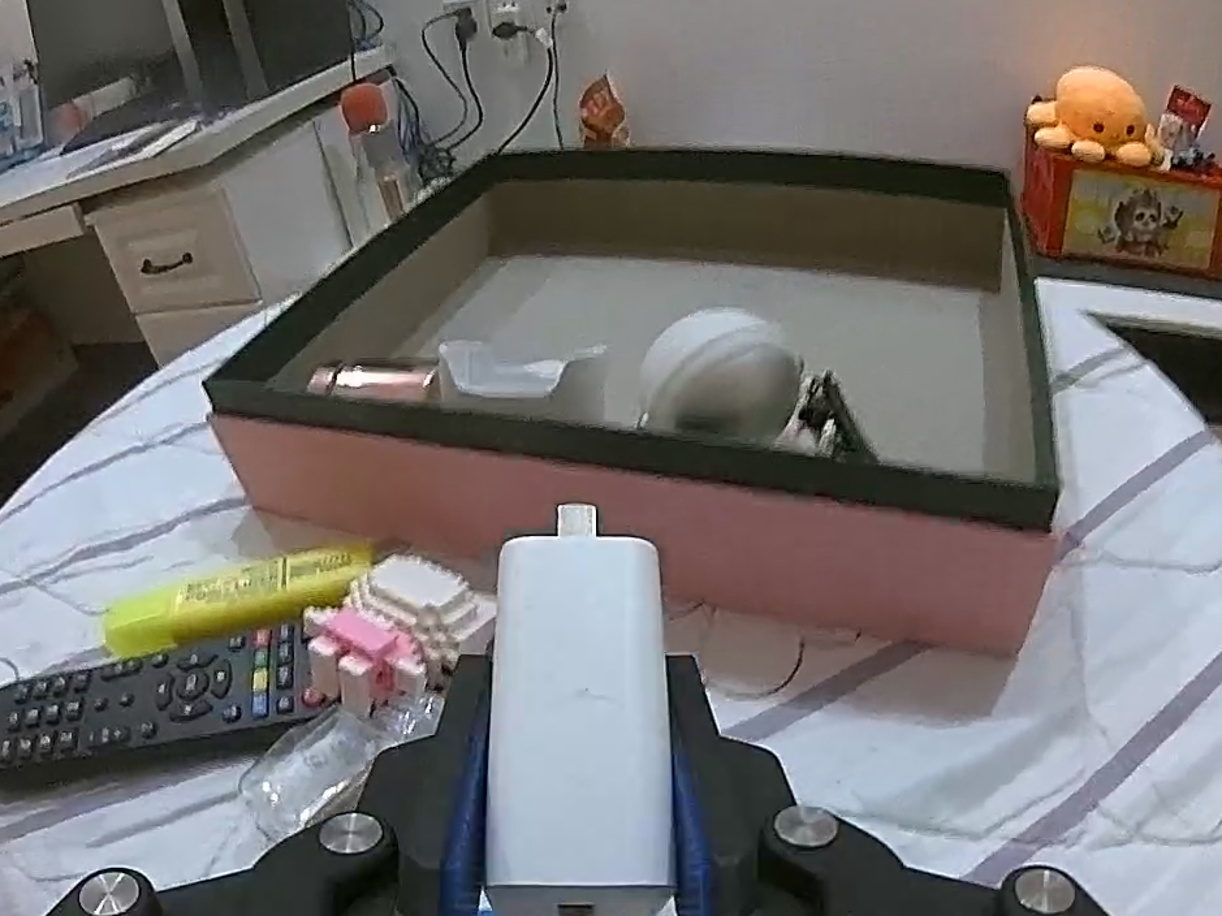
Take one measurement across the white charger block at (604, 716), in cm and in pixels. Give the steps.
Actual span ~ 2.1 cm
Opposite edges: (489, 718), (669, 715)
Span in pixels = sqrt((669 - 489)**2 + (718 - 715)**2) = 180 px
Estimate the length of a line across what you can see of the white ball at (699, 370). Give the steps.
Actual span ~ 4.4 cm
Opposite edges: (642, 363), (801, 384)
Span in pixels = sqrt((801 - 642)**2 + (384 - 363)**2) = 160 px
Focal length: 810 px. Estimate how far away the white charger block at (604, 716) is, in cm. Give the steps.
Distance = focal length * actual span / span in pixels = 810 * 2.1 / 180 = 9.4 cm
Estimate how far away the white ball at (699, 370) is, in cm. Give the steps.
Distance = focal length * actual span / span in pixels = 810 * 4.4 / 160 = 22.3 cm
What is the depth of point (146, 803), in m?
0.200
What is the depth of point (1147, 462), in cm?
23.6
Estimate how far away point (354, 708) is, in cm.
20.0
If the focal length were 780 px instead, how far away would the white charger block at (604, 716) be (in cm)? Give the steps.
Distance = focal length * actual span / span in pixels = 780 * 2.1 / 180 = 9.1 cm
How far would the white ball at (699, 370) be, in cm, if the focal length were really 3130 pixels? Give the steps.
Distance = focal length * actual span / span in pixels = 3130 * 4.4 / 160 = 86.1 cm
